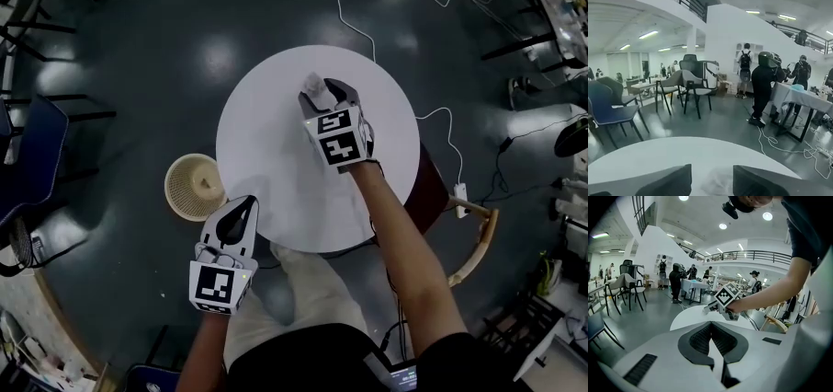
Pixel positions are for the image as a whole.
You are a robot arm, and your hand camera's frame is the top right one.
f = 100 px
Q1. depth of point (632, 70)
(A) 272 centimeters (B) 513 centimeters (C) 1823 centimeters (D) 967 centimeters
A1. B

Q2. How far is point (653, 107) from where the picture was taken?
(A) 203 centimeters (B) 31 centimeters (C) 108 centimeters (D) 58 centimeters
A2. A

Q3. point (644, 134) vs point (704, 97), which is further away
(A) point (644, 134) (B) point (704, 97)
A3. B

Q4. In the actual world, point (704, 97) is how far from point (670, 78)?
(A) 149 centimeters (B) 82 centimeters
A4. A

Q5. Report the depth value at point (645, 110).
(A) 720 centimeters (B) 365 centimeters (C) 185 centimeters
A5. C

